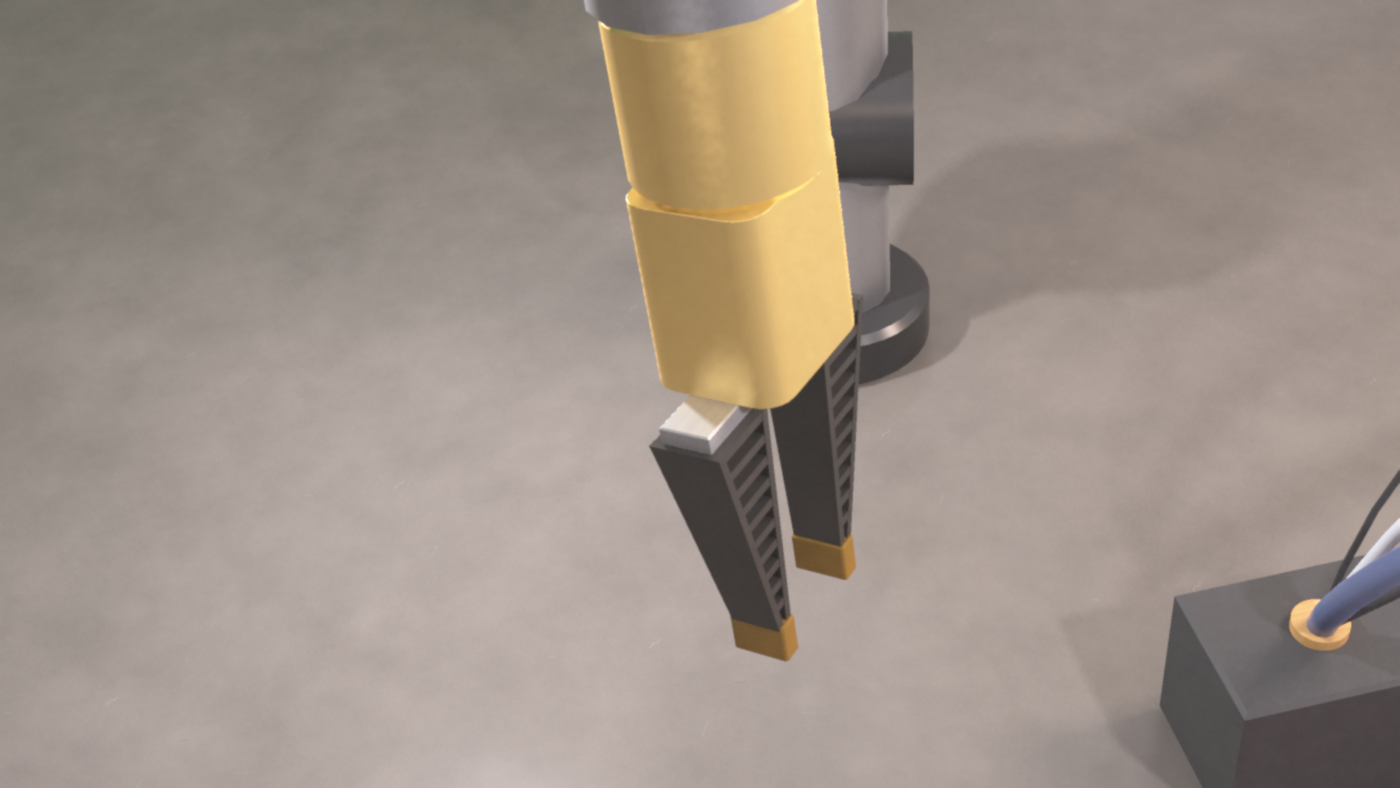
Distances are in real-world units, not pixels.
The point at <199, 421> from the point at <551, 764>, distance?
0.34 m.
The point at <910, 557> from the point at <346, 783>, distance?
0.30 m.
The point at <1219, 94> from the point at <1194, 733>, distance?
0.56 m.
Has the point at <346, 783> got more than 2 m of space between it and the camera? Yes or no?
No.
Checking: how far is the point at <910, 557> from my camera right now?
0.91 m.
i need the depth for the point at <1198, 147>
1.17 m.
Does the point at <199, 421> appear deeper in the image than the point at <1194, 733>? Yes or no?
Yes.
